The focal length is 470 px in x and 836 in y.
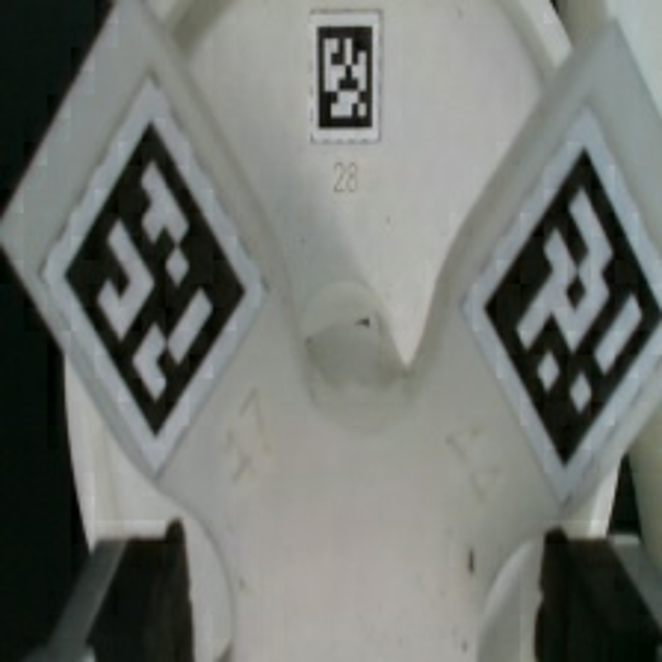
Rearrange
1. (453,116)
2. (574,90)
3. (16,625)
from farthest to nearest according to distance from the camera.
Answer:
(16,625) → (453,116) → (574,90)

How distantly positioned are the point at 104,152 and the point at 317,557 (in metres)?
0.05

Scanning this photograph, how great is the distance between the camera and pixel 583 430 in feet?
0.24

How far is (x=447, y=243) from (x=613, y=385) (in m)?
0.11

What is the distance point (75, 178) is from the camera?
0.07 metres

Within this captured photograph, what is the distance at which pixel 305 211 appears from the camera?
0.18 metres

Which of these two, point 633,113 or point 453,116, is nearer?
point 633,113

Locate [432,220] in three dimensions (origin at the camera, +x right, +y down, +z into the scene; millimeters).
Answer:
(37, -23, 179)

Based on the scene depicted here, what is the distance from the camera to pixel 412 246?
0.590ft

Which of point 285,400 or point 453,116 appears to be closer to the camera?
point 285,400

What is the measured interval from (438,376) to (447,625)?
0.02 meters

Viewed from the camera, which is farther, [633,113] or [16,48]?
[16,48]

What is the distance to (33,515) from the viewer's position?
0.650 feet

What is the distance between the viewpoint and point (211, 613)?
0.19 metres

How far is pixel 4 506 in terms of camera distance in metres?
0.20

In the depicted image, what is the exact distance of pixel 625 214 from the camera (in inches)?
2.76

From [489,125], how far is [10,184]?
0.19 metres

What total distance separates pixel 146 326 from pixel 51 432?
155 mm

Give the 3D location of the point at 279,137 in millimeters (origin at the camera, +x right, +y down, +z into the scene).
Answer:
(-22, -40, 177)

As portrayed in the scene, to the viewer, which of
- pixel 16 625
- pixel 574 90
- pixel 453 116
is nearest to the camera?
pixel 574 90

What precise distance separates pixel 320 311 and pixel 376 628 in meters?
0.11

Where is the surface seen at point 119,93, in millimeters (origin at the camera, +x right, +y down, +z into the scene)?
(-31, -19, 68)

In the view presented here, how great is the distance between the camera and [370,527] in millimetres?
75
